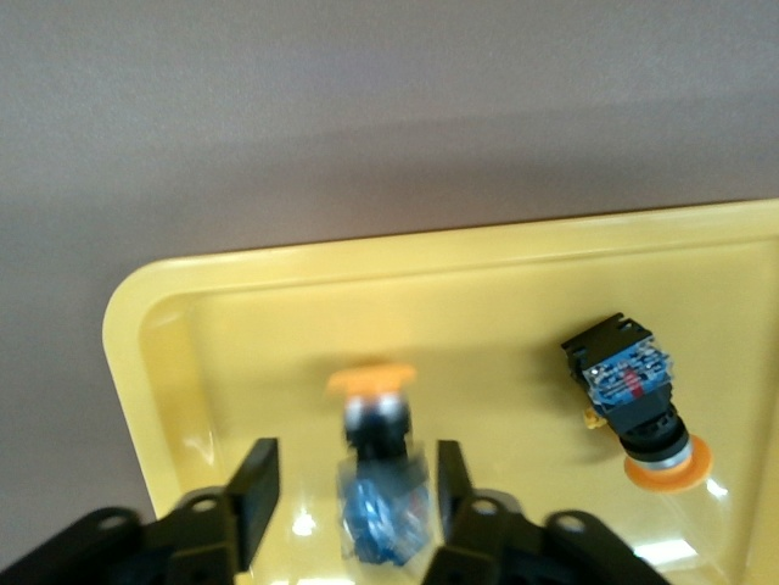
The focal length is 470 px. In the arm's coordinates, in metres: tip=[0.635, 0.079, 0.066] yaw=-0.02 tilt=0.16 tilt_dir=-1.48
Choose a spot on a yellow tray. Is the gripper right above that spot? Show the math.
Yellow tray: pixel (225, 344)
Spot straight below the gripper: (365, 390)
Gap right in the image ≈ -0.065 m
Gap up in the image ≈ 0.020 m
Image right, in the arm's axes = (cos(yaw), sin(yaw)) = (cos(-0.02), sin(-0.02)) = (1.000, -0.020)
Image up, in the arm's axes = (-sin(yaw), cos(yaw)) = (0.020, 1.000)
Move = gap right × image right + gap up × image up = -0.065 × (1.000, -0.020) + 0.020 × (0.020, 1.000) = (-0.065, 0.021) m
Target = tip + move = (0.635, 0.079) + (-0.065, 0.021) = (0.570, 0.100) m
Distance to move = √((-0.065)² + 0.021²) = 0.068 m
Lined up (within 0.02 m)? 0.068 ≥ 0.02, so no
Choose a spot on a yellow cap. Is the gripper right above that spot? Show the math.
Yellow cap: pixel (679, 478)
Spot straight below the gripper: (365, 390)
Gap right in the image ≈ 0.144 m
Gap up in the image ≈ -0.039 m
Image right, in the arm's axes = (cos(yaw), sin(yaw)) = (cos(-0.02), sin(-0.02)) = (1.000, -0.020)
Image up, in the arm's axes = (-sin(yaw), cos(yaw)) = (0.020, 1.000)
Move = gap right × image right + gap up × image up = 0.144 × (1.000, -0.020) + (-0.039) × (0.020, 1.000) = (0.143, -0.042) m
Target = tip + move = (0.635, 0.079) + (0.143, -0.042) = (0.778, 0.037) m
Distance to move = √(0.143² + (-0.042)²) = 0.149 m
Lined up (within 0.02 m)? 0.149 ≥ 0.02, so no
